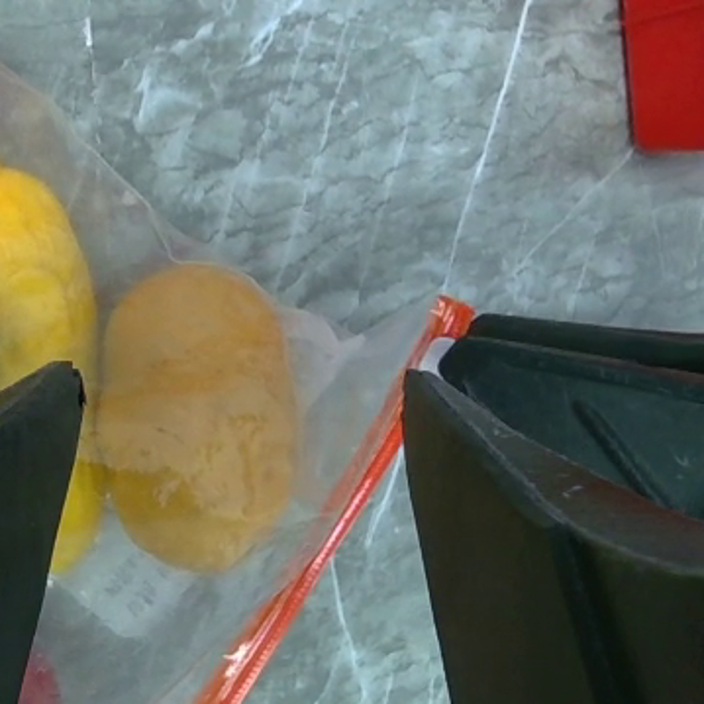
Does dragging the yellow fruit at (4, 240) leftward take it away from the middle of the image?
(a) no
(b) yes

b

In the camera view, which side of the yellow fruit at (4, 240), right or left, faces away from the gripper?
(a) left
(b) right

a

